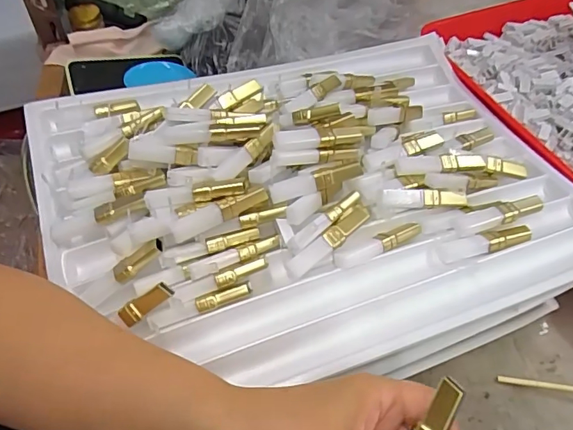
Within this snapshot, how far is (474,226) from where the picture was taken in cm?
37.3

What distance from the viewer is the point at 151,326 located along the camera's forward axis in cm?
32.8

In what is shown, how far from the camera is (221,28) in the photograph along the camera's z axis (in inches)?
23.23

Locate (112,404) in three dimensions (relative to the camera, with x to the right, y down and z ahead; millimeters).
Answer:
(-95, 103, 256)

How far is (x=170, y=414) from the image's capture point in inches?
9.70

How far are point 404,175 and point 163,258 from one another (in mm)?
206

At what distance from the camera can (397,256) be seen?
361 mm

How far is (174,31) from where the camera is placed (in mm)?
605

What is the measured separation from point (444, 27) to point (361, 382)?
473mm

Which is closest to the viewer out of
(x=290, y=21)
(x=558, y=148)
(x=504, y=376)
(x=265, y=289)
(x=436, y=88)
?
(x=265, y=289)

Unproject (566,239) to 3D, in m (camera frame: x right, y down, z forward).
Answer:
(0.215, 0.019, 0.376)

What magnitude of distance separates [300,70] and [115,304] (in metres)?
0.30

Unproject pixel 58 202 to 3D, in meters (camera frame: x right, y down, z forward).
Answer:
(-0.184, -0.010, 0.380)

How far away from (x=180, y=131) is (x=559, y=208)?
1.031ft

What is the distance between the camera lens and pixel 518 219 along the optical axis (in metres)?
0.38

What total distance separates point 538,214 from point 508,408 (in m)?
0.15

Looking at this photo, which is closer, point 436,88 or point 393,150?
point 393,150

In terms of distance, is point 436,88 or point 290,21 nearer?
point 436,88

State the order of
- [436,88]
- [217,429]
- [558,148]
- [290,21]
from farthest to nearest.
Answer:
[290,21], [436,88], [558,148], [217,429]

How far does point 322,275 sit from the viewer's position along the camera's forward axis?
35.1 cm

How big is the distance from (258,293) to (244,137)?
4.85 inches

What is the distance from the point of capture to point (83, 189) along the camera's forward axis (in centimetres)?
37.1

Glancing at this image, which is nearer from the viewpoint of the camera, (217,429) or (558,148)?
(217,429)
